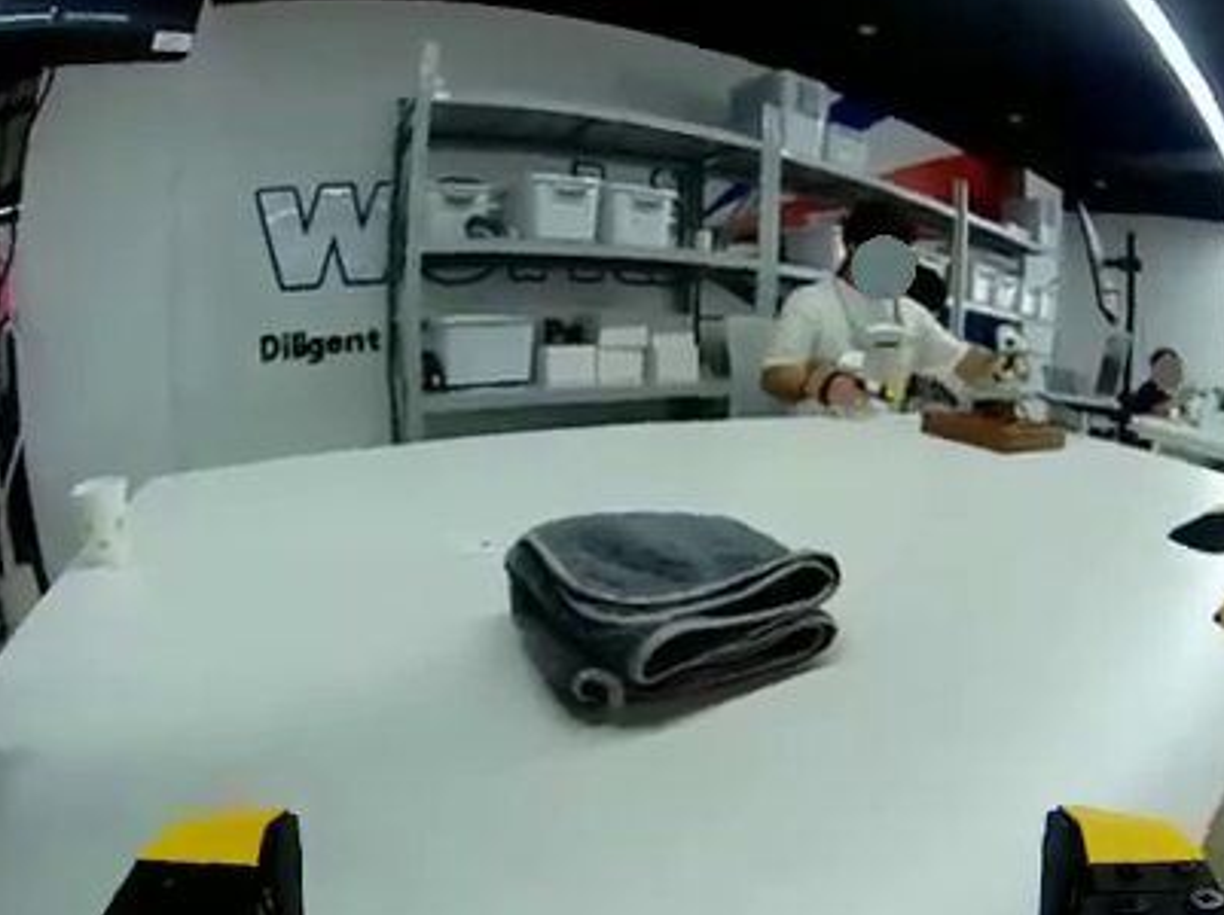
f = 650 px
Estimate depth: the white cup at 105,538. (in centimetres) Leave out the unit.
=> 49.5
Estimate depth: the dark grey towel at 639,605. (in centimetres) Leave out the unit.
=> 36.8
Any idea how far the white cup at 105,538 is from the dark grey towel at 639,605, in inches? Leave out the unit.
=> 23.2
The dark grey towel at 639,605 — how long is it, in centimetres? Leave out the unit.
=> 21.4
